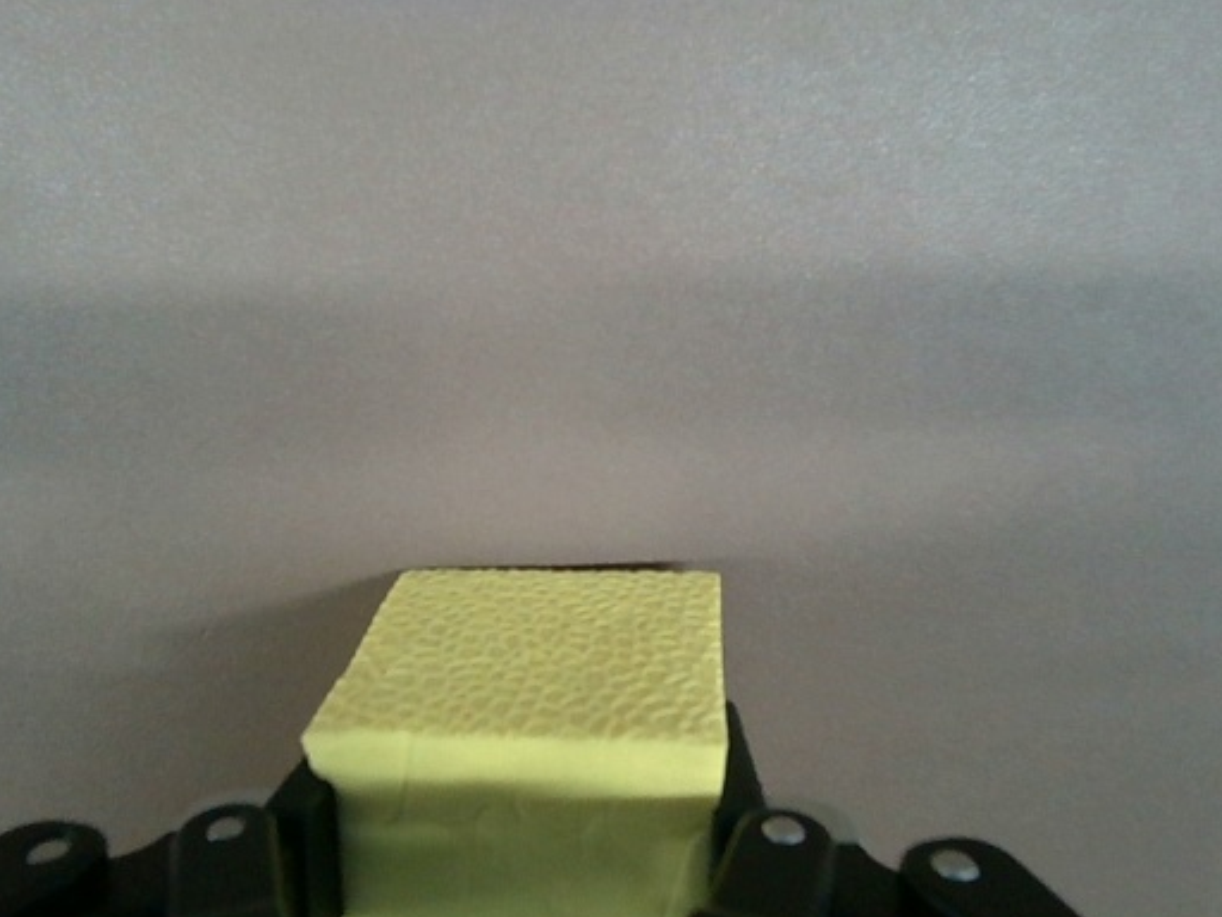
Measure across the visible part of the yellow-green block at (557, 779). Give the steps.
Real span ~ 5.2 cm
Opposite edges: (330, 779), (721, 779)
Apparent span = 721 - 330 = 391 px
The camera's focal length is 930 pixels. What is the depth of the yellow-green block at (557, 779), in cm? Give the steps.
Depth = focal length * real span / apparent span = 930 * 5.2 / 391 = 12.4 cm
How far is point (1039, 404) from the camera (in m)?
0.187
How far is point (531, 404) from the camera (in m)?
0.175
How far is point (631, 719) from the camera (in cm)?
12.4
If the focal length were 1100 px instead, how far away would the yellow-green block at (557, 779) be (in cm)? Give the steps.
Depth = focal length * real span / apparent span = 1100 * 5.2 / 391 = 14.6 cm
